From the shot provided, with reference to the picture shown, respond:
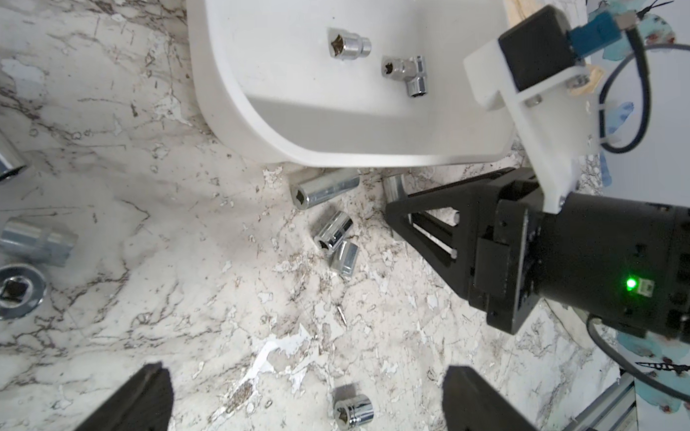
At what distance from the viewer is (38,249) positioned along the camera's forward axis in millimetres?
120

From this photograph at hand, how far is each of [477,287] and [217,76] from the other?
0.16m

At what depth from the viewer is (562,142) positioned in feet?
0.58

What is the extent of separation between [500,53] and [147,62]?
17.9 cm

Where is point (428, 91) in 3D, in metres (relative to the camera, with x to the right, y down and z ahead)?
(0.076, -0.108, 0.311)

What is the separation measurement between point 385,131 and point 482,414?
21.5cm

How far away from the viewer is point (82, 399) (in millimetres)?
140

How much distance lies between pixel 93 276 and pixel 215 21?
0.392 ft

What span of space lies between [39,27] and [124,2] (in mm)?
40

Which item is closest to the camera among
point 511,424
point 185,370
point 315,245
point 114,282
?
point 511,424

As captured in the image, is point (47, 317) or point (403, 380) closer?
point (47, 317)

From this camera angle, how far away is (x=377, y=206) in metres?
0.27

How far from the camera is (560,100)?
0.564ft

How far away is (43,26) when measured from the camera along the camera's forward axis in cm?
12.9

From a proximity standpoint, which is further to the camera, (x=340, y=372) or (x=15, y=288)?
(x=340, y=372)

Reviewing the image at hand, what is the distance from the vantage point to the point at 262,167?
0.656 ft

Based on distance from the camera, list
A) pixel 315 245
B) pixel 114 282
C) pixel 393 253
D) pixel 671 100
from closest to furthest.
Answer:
pixel 114 282
pixel 315 245
pixel 393 253
pixel 671 100

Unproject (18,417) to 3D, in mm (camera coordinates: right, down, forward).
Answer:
(-134, 78, 125)

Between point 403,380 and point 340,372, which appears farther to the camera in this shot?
point 403,380

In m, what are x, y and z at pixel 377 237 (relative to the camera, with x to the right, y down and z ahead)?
(0.024, 0.015, 0.265)

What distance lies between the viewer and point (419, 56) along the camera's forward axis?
0.919 feet

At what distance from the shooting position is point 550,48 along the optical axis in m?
0.16
